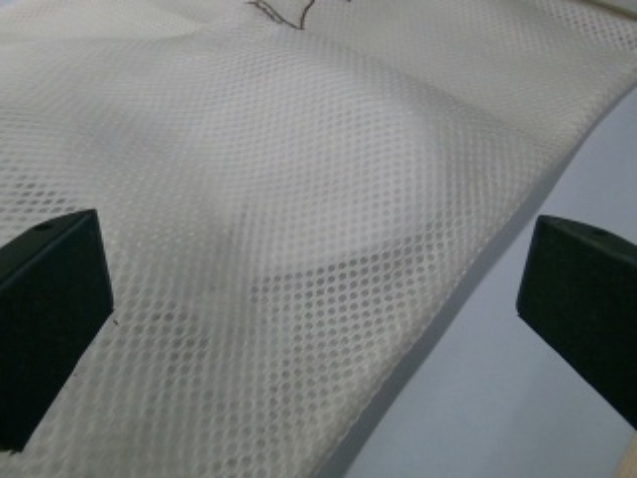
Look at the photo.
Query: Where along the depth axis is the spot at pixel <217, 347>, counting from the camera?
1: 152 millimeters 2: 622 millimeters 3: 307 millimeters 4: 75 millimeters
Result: 1
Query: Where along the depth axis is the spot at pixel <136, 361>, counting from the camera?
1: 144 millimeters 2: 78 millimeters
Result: 1
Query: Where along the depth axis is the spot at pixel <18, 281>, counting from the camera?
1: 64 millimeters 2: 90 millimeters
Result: 1
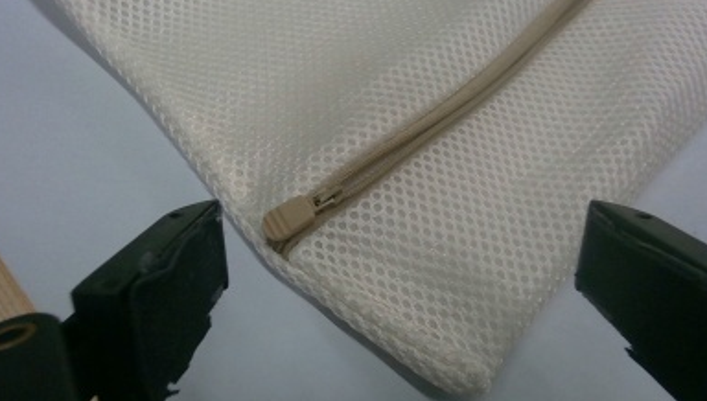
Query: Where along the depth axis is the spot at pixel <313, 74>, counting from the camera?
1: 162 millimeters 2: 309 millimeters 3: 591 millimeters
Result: 1
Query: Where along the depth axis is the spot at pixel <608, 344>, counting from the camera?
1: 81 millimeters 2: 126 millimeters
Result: 2
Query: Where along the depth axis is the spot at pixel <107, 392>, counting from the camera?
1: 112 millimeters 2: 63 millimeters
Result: 2
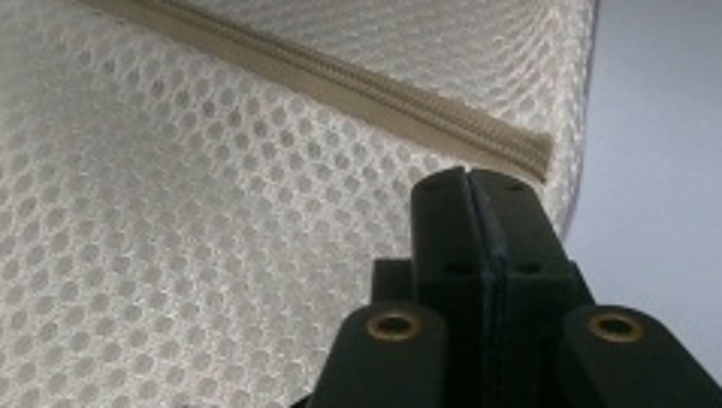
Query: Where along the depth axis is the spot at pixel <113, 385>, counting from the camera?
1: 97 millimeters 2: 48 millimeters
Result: 1
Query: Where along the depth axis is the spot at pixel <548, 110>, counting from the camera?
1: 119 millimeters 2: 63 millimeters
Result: 1
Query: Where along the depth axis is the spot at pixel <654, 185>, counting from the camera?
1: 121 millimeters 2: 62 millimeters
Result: 1
